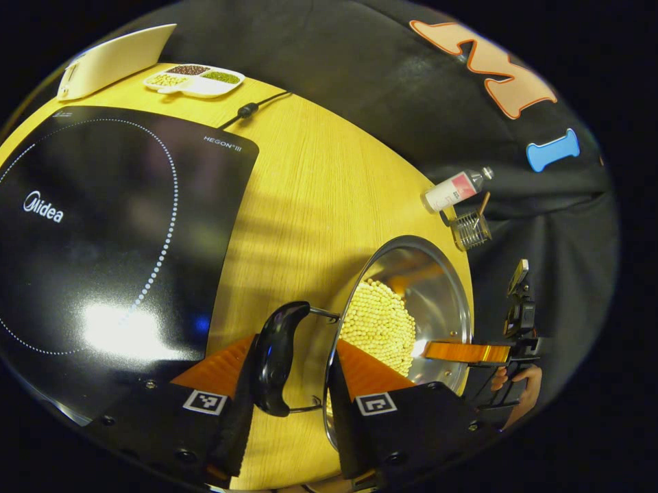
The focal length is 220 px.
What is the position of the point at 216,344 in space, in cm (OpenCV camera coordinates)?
(-8.0, 8.3, 13.2)

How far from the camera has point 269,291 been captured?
17.2cm

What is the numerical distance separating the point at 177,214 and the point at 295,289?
0.400 ft

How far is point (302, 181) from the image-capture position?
0.246 m

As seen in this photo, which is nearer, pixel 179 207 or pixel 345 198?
pixel 179 207

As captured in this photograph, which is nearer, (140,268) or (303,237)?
(140,268)

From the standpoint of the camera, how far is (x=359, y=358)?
0.112 m

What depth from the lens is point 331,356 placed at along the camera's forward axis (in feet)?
0.357

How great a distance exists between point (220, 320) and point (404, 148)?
1.852 feet

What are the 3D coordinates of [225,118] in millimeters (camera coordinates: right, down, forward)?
(-125, -192, 214)

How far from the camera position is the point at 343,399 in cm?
7.6

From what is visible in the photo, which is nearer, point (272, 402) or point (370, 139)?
point (272, 402)

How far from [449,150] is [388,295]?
0.489 m

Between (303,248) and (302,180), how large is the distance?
9.9 cm

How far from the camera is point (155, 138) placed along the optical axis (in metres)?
0.104

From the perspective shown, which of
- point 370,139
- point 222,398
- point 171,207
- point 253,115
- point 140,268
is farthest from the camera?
point 370,139

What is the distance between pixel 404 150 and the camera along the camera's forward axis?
49.5 cm

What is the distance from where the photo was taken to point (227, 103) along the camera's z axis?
22.8 cm

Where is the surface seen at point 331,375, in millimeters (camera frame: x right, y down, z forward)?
(4, 79, 100)

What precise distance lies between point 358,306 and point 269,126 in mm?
284

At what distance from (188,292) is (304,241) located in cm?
13.2

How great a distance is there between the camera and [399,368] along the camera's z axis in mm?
229

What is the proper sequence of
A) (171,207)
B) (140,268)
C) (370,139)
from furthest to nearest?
1. (370,139)
2. (171,207)
3. (140,268)
